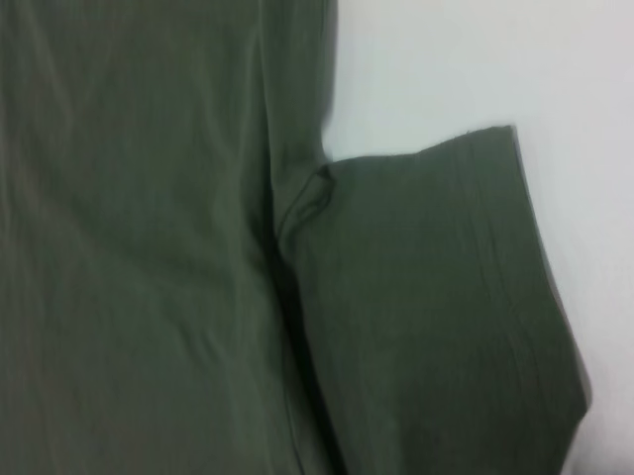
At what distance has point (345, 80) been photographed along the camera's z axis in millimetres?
252

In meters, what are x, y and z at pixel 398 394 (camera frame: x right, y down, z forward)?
(0.028, 0.057, 0.222)

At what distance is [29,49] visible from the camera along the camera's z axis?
385 millimetres

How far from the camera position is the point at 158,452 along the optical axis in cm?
28.1

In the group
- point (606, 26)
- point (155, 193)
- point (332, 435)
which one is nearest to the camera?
point (606, 26)

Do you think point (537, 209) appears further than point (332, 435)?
No

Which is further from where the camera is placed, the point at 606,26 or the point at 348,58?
the point at 348,58

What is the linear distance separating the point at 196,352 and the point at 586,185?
178 millimetres

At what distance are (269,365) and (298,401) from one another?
19 mm

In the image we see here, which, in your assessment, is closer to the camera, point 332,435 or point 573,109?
point 573,109

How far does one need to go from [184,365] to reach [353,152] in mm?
125

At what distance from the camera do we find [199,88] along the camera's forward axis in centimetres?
29.7

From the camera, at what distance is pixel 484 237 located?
21.1 centimetres

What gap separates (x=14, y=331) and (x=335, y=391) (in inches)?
8.74

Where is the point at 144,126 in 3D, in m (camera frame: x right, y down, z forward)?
(-0.093, -0.060, 0.316)

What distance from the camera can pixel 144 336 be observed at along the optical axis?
0.970 feet

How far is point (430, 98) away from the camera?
0.757 feet

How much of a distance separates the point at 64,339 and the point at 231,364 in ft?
0.396

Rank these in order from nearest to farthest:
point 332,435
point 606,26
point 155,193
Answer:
point 606,26, point 332,435, point 155,193

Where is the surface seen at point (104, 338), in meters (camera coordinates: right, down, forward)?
(-0.112, 0.051, 0.312)

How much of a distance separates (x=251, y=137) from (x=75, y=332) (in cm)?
15.3

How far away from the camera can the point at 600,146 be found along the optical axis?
19.6 cm

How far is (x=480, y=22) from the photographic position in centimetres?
22.3
